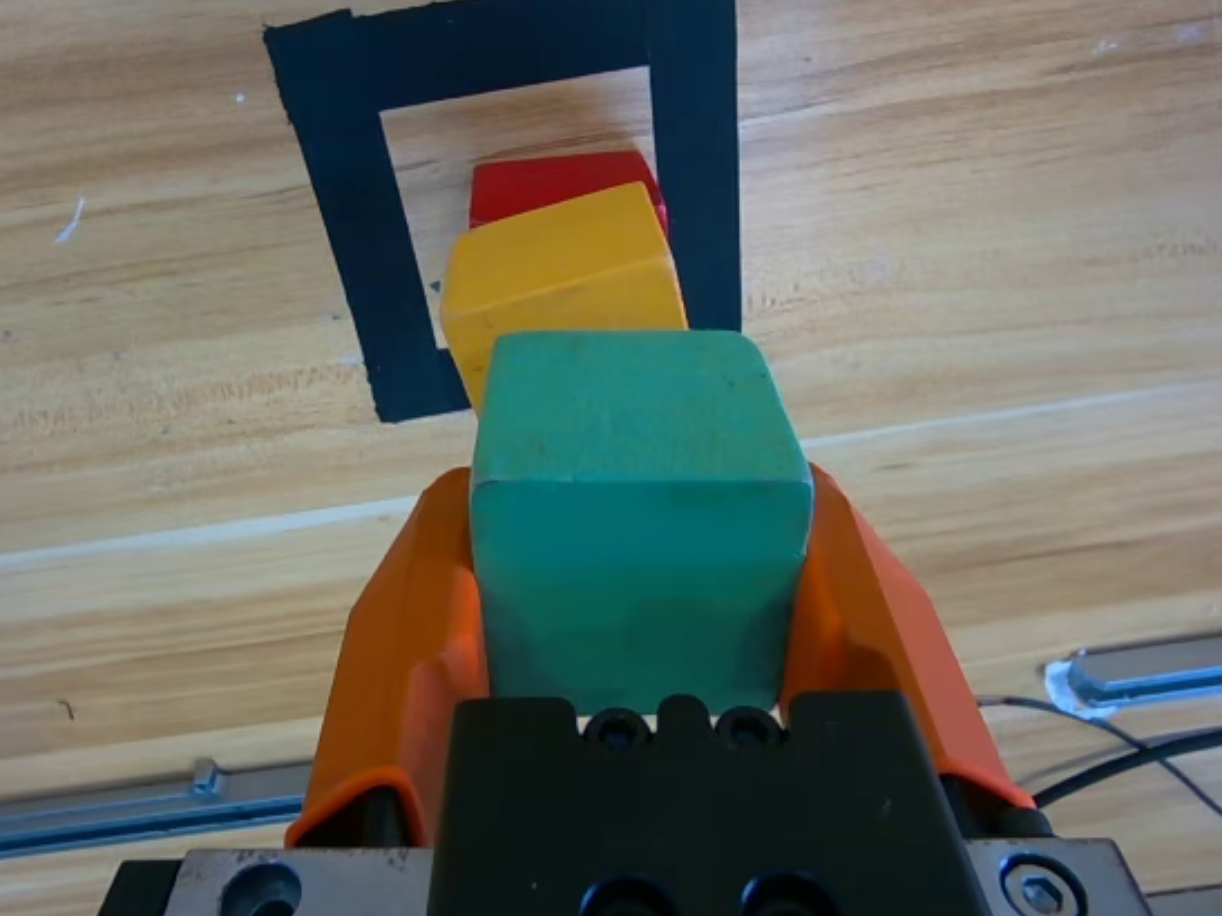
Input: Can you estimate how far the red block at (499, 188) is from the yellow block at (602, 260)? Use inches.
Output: Best guess: 2.4 in.
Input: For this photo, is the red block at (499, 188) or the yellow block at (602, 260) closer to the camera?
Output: The yellow block is nearer the lens.
